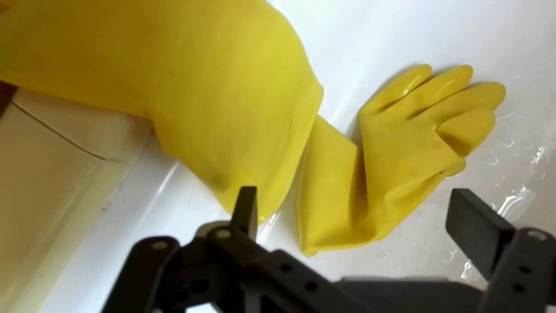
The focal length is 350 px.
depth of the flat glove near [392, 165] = 0.30 meters
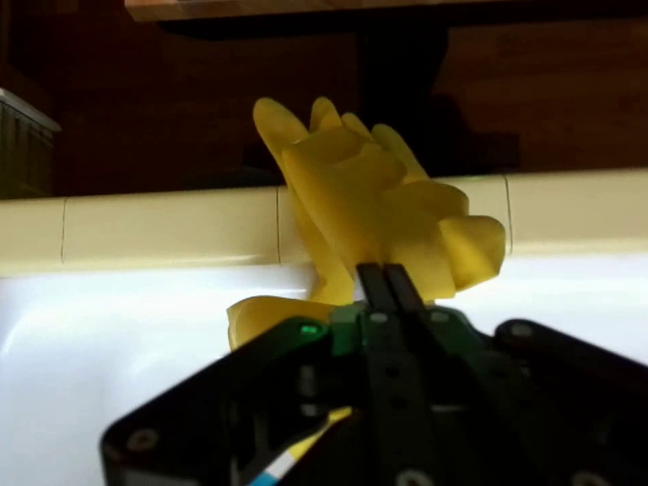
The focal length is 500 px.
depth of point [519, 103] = 1.28 meters
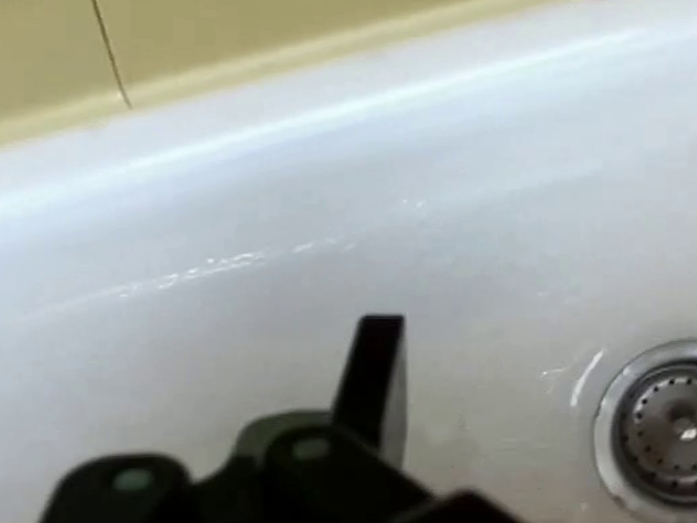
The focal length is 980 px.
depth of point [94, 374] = 0.55 meters
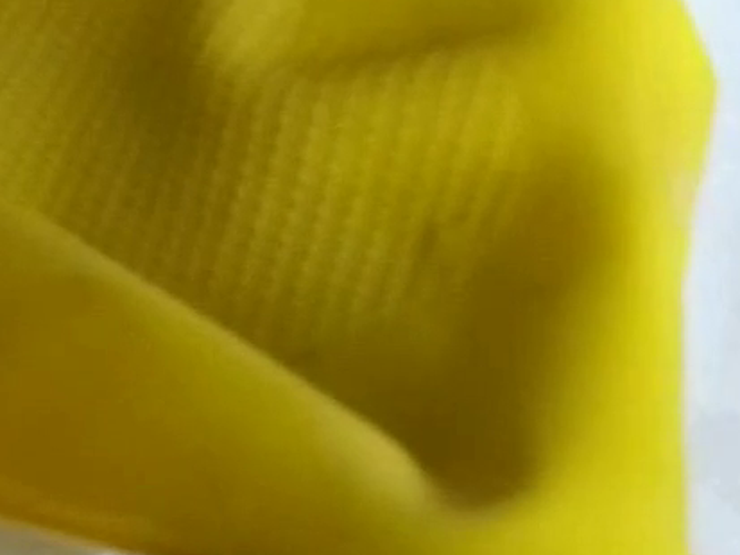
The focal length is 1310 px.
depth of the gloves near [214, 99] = 0.14 meters
